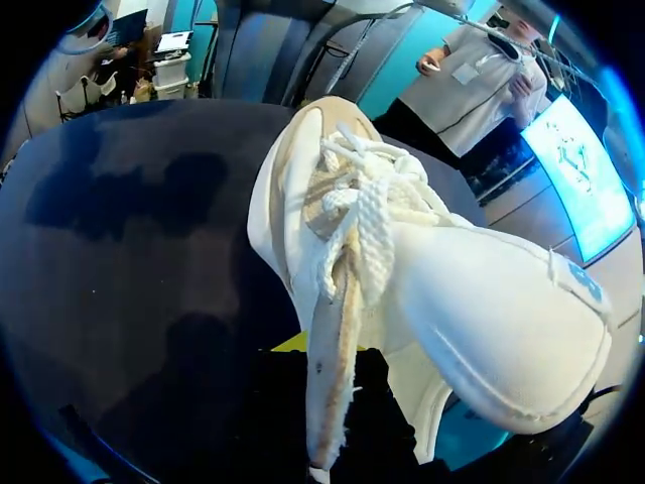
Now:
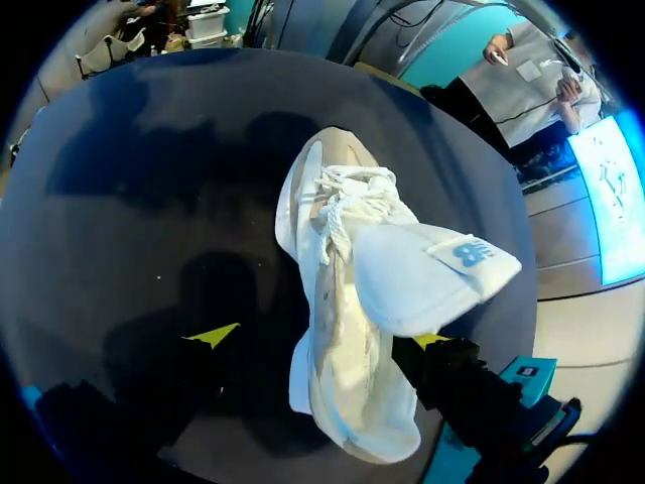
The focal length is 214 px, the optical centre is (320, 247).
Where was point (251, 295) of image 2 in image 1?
[156, 307]
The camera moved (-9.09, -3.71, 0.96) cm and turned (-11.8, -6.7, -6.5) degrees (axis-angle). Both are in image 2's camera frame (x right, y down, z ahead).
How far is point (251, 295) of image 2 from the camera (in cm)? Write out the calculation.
Same point in image 1: (156, 307)
Lens distortion: too large to triangulate
Estimated depth ≈ 18.2 cm
